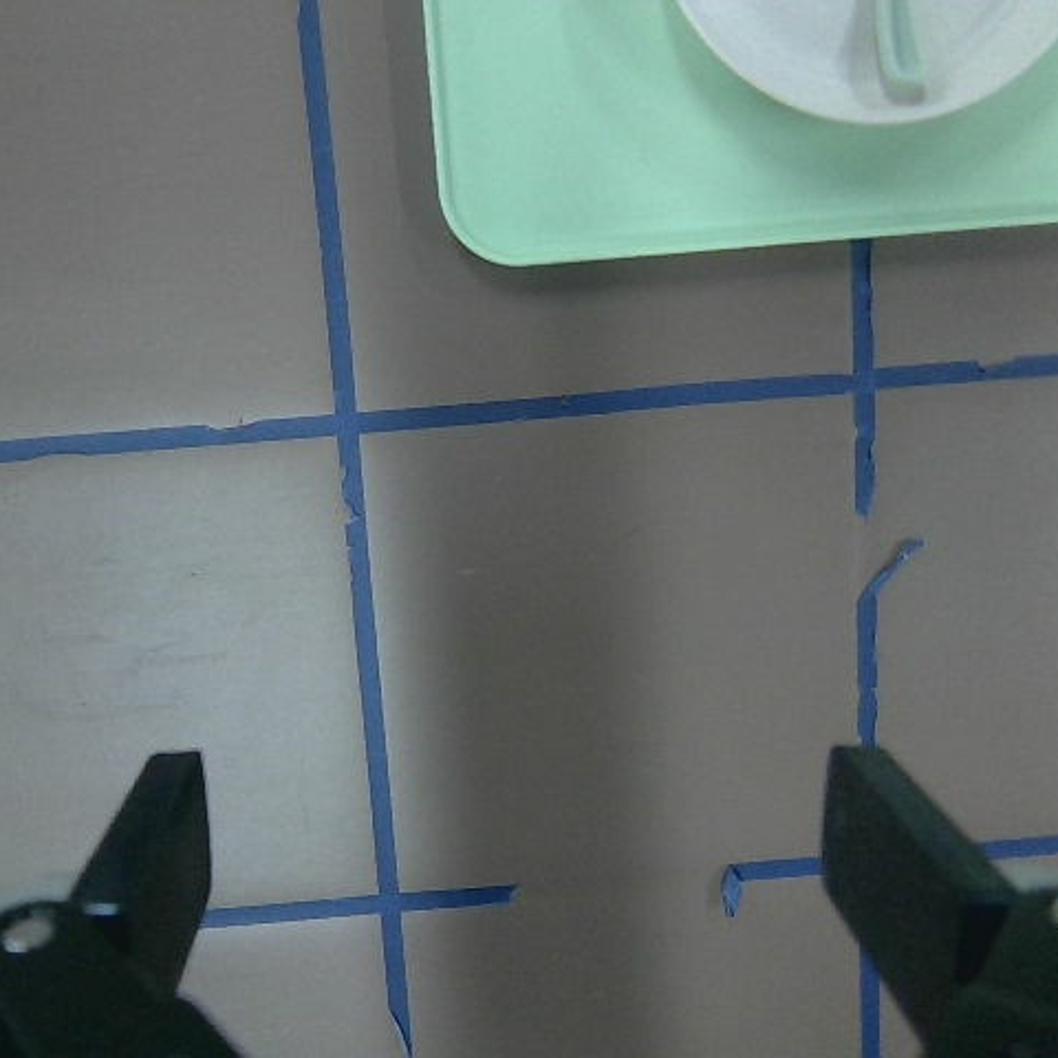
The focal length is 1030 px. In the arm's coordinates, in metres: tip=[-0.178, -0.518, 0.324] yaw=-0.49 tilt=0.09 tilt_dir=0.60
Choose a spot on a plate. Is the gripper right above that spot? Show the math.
Plate: pixel (805, 54)
Spot straight below the gripper: (452, 521)
Offset right in the image ≈ 0.155 m
Offset up in the image ≈ 0.202 m
Image right, in the arm's axes = (cos(yaw), sin(yaw)) = (cos(-0.49), sin(-0.49)) = (0.882, -0.471)
Image up, in the arm's axes = (-sin(yaw), cos(yaw)) = (0.471, 0.882)
Move = offset right × image right + offset up × image up = 0.155 × (0.882, -0.471) + 0.202 × (0.471, 0.882) = (0.232, 0.105) m
New position = tip + move = (-0.178, -0.518) + (0.232, 0.105) = (0.054, -0.413) m
Length of the move = √(0.232² + 0.105²) = 0.255 m
Lined up (within 0.02 m)? 0.255 ≥ 0.02, so no
